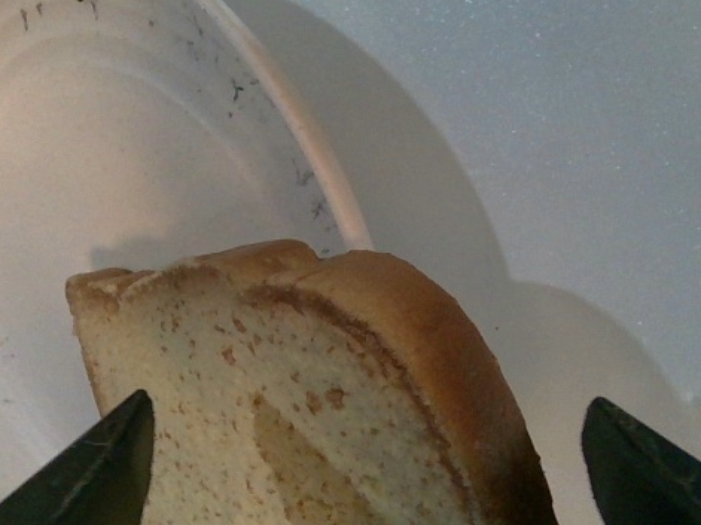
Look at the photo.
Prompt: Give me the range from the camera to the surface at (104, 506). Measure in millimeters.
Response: I'd say 77 millimeters.

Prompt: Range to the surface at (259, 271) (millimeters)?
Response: The surface at (259, 271) sits about 105 millimeters away.

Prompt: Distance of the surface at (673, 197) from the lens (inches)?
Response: Close to 4.6 inches.

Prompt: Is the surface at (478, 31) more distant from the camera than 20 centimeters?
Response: no

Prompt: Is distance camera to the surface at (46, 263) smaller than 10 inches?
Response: yes

